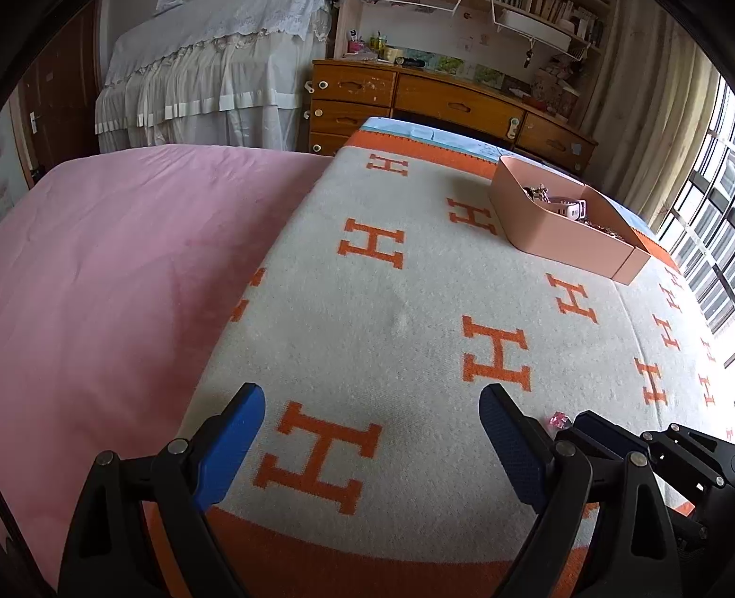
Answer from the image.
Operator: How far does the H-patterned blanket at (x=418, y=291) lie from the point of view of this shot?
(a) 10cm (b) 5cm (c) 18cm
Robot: c
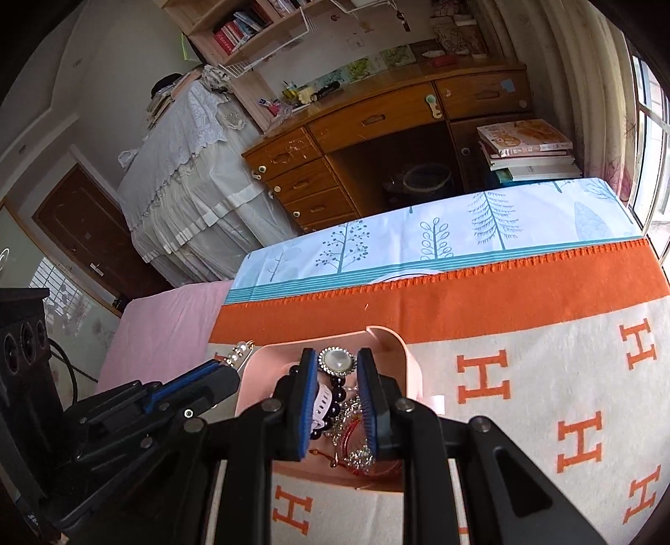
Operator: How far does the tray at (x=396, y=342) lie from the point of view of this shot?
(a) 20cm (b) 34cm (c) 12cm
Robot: a
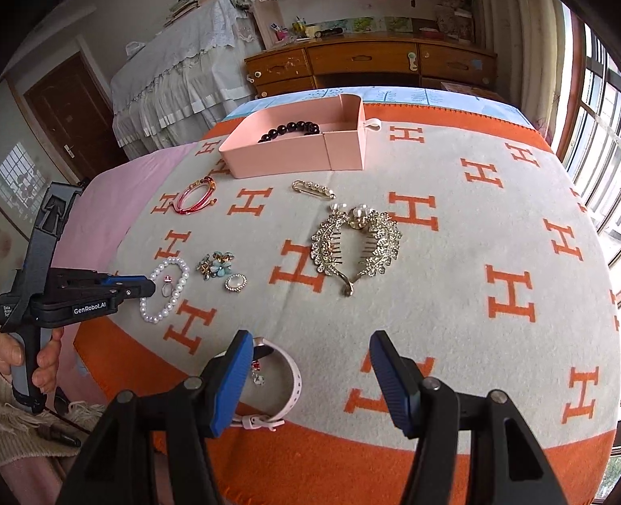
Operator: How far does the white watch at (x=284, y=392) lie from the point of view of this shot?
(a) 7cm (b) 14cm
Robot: b
